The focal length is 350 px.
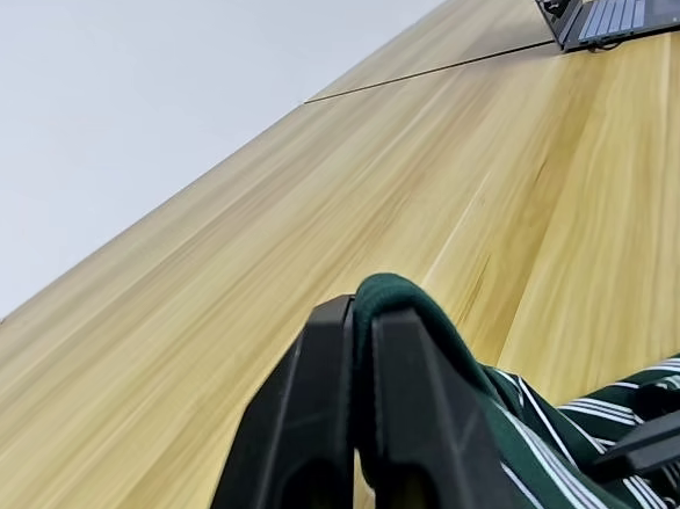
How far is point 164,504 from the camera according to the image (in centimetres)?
25.5

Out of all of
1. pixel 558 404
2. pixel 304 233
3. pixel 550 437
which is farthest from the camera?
pixel 304 233

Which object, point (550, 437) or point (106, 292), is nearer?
point (550, 437)

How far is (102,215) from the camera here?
2.339ft

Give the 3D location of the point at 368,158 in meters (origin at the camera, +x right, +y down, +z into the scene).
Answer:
(0.046, -0.155, 0.571)

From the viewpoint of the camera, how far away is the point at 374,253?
381 mm

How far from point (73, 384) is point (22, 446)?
0.07 m

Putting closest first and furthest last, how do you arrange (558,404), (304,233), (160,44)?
(558,404)
(304,233)
(160,44)

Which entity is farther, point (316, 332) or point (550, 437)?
point (550, 437)

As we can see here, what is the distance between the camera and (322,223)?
0.48m

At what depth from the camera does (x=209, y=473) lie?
0.26 m

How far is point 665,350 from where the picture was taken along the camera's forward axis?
20.2cm

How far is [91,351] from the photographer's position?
0.45 m

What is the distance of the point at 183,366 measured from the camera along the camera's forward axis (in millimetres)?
365

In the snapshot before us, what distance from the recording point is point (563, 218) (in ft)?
1.00

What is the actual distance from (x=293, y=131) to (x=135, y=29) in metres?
0.35

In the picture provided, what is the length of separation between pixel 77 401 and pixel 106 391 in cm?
3.7

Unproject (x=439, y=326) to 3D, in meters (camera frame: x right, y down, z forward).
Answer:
(0.027, 0.019, 0.093)

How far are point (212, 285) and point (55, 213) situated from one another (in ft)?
1.34

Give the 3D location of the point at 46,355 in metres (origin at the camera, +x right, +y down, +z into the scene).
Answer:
(-0.397, 0.137, 0.483)

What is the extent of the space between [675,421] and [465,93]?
0.58m

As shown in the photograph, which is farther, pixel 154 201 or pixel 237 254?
pixel 154 201

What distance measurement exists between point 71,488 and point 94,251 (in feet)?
1.74
